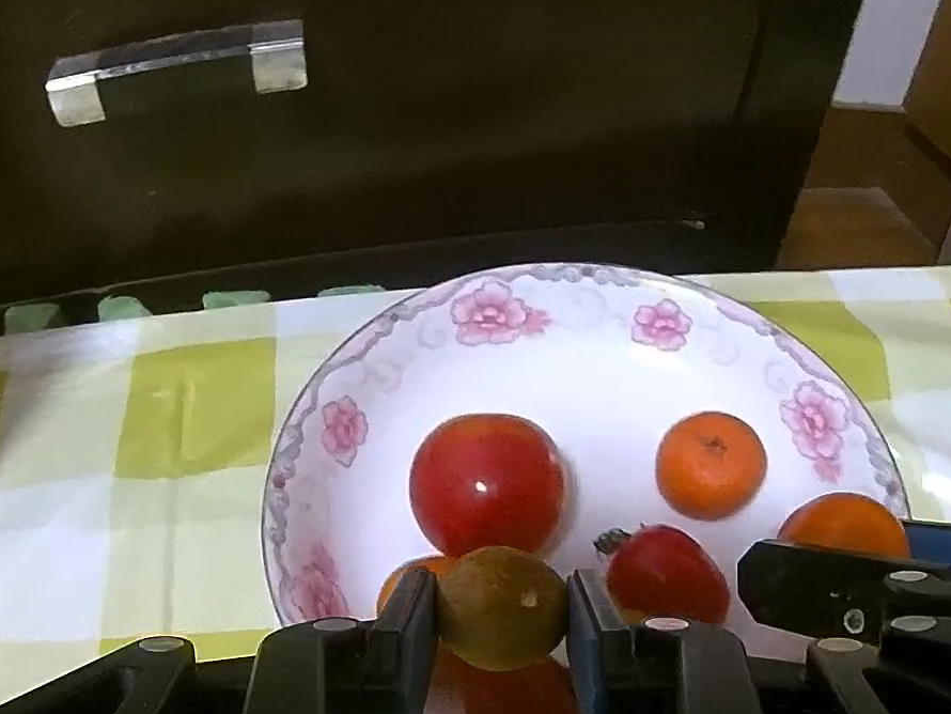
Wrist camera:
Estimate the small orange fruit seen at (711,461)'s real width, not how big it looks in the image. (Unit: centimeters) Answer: About 3cm.
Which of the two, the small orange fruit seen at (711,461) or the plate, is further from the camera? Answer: The plate.
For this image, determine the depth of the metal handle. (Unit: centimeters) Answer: About 24cm.
